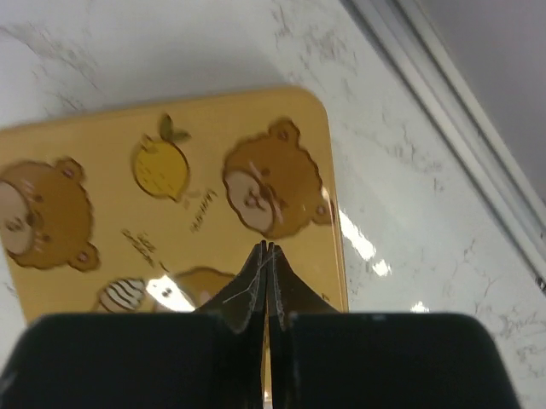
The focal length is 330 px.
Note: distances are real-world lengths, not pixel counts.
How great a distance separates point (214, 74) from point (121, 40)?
61 mm

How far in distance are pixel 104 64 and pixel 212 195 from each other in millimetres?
120

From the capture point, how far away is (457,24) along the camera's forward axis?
0.817 ft

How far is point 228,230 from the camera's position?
0.589ft

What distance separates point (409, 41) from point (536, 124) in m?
0.130

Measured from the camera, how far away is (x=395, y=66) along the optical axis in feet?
0.764

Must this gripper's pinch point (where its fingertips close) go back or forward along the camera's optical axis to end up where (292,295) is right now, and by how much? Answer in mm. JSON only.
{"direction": "back", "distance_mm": 61}

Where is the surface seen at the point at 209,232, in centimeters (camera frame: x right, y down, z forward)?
(-3.3, 1.5, 17.9)

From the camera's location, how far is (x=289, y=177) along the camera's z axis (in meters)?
0.174

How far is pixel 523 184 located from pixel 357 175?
0.512 feet

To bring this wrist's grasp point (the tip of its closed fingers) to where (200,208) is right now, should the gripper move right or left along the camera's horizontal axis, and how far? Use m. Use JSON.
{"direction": "left", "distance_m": 0.035}

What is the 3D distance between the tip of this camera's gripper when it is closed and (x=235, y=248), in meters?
0.038

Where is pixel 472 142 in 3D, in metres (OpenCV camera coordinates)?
(0.160, -0.050, 0.263)

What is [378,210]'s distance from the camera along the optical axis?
0.244m

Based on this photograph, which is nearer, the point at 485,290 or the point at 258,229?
the point at 258,229

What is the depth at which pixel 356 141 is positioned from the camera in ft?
0.759

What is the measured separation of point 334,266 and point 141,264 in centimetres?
10.7

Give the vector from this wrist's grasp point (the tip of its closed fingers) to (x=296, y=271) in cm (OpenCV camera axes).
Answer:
(1.6, 1.6, 3.7)

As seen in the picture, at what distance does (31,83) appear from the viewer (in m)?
0.213

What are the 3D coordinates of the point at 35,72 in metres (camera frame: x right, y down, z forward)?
(-0.151, -0.085, 0.211)

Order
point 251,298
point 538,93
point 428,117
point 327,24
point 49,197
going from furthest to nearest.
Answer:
point 538,93, point 428,117, point 327,24, point 49,197, point 251,298

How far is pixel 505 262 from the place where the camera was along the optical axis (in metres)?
0.261

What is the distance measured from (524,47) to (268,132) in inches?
9.08

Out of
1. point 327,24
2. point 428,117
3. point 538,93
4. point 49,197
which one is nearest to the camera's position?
point 49,197

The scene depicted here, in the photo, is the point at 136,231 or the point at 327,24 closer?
the point at 136,231

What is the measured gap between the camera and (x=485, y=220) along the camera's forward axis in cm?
25.1
